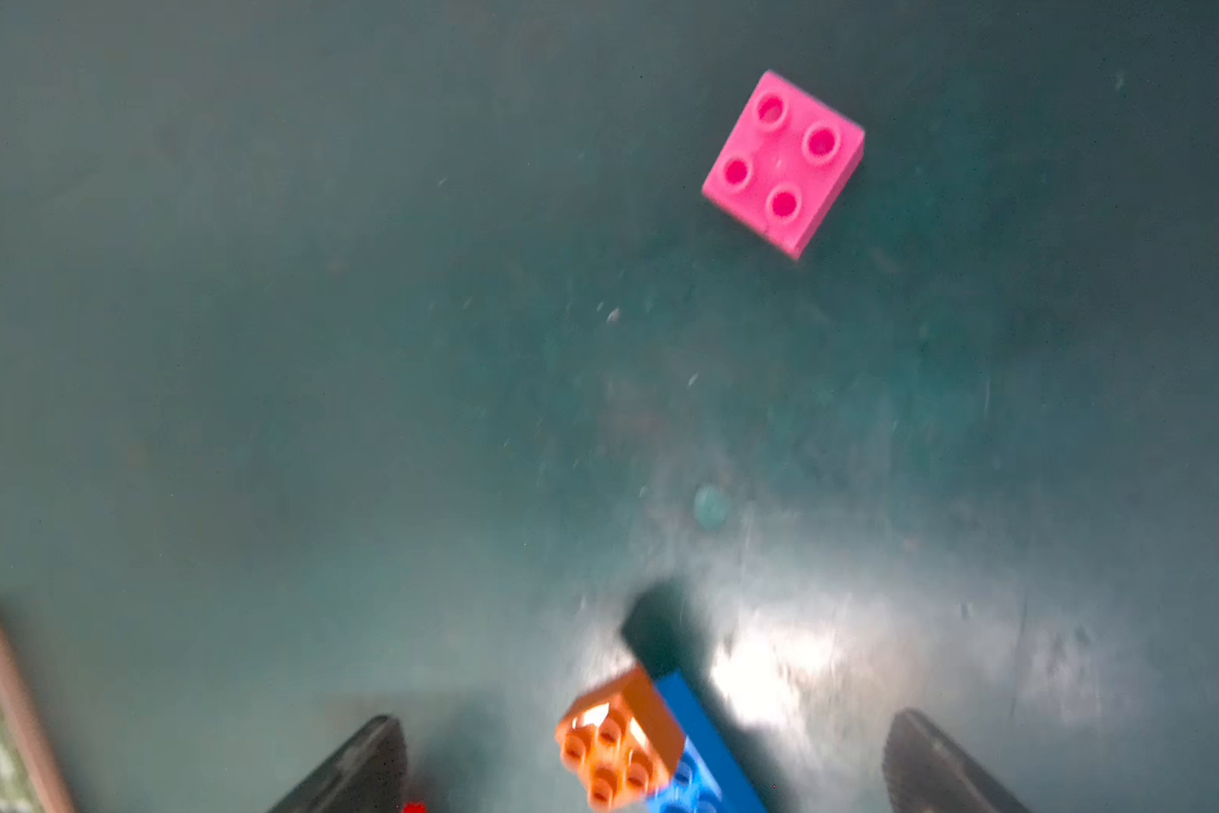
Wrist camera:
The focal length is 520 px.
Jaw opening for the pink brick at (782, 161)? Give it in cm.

3.5 centimeters.

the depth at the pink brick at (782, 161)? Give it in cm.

14.6 centimeters.

